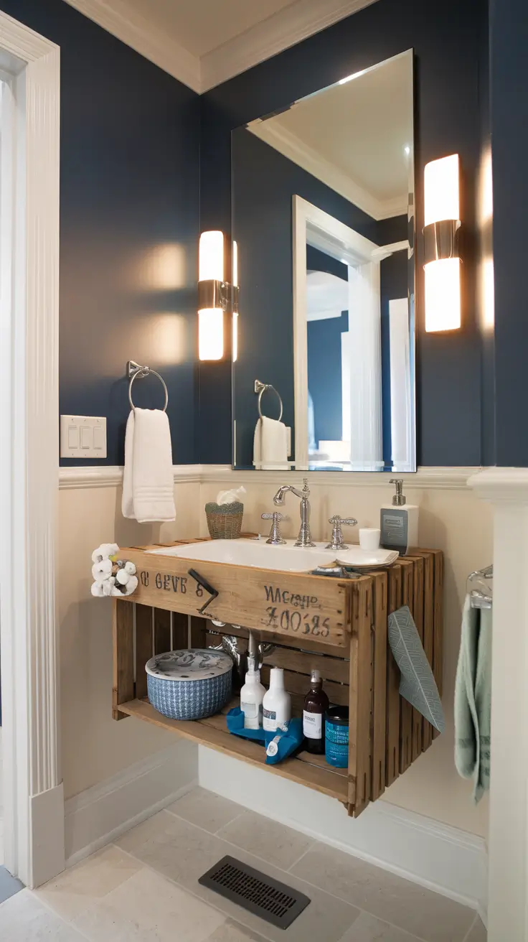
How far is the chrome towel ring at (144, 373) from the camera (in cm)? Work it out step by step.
Opposite edges: (131, 360), (131, 408)
Real size: about 15.0 cm
Size in pixels = 408 - 360 = 48 px
Focal length: about 590 px
Distance from the camera = focal length * real size / size in pixels = 590 * 15.0 / 48 = 184.4 cm
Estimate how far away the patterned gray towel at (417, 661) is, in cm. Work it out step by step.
Opposite edges: (400, 607), (439, 733)
Real size: about 29.0 cm
Size in pixels = sqrt((439 - 400)^2 + (733 - 607)^2) = 132 px
Distance from the camera = focal length * real size / size in pixels = 590 * 29.0 / 132 = 129.6 cm
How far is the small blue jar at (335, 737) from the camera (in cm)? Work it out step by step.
Opposite edges: (336, 706), (336, 768)
Real size: about 14.0 cm
Size in pixels = 768 - 706 = 62 px
Distance from the camera = focal length * real size / size in pixels = 590 * 14.0 / 62 = 133.2 cm
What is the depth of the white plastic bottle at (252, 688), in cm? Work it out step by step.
Opposite edges: (253, 659), (245, 728)
Real size: about 18.0 cm
Size in pixels = sqrt((253 - 245)^2 + (728 - 659)^2) = 69 px
Distance from the camera = focal length * real size / size in pixels = 590 * 18.0 / 69 = 153.9 cm
